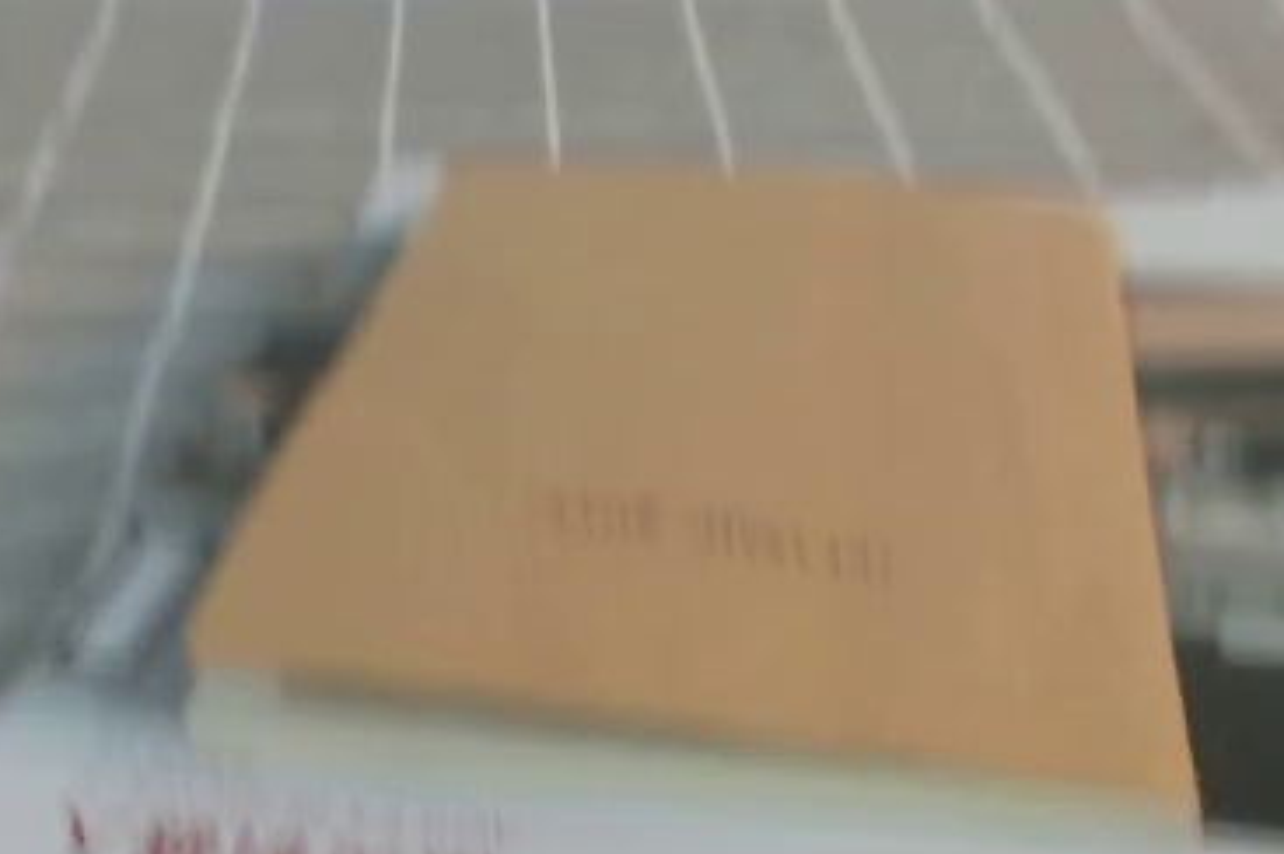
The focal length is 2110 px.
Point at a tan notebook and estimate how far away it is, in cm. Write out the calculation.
Pixel: (680, 453)
Opposite edges: (318, 393), (1150, 511)
Apparent span = √((1150 - 318)² + (511 - 393)²) = 840 px
True span ≈ 14.0 cm
Distance = focal length · true span / apparent span = 2110 · 14.0 / 840 = 35.2 cm
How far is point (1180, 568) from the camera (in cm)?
33.7
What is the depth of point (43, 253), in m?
0.544
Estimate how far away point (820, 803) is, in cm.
29.4
